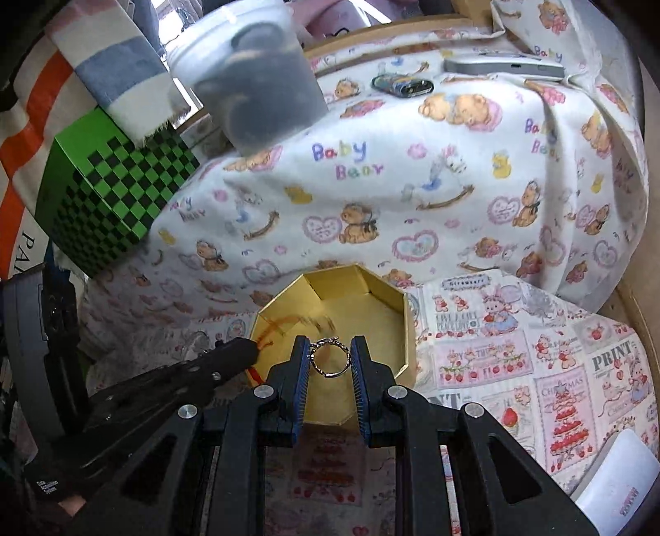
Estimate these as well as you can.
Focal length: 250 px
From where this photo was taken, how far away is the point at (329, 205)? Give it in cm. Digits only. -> 16.2
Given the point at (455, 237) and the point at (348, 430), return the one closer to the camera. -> point at (348, 430)
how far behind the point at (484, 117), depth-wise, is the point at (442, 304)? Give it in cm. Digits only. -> 8.6
